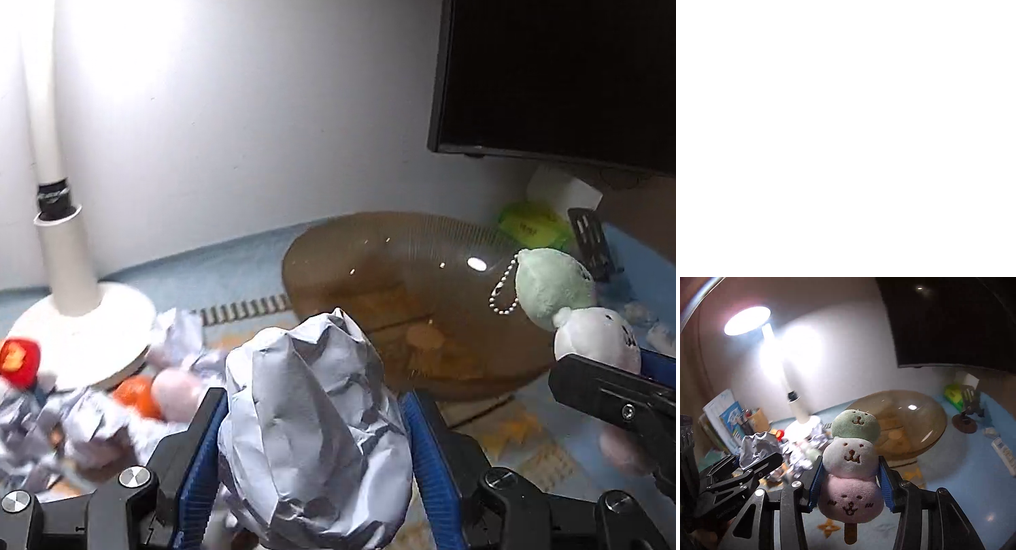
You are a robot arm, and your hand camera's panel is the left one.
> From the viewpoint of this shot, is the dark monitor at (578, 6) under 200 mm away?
no
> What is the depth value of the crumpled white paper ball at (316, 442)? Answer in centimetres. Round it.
8 cm
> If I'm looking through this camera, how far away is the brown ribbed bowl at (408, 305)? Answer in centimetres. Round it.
43 cm
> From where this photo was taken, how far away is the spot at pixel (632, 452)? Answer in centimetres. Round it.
11 cm
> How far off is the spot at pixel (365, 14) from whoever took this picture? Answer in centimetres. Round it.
41 cm
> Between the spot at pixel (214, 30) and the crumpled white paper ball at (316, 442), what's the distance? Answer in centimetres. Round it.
41 cm
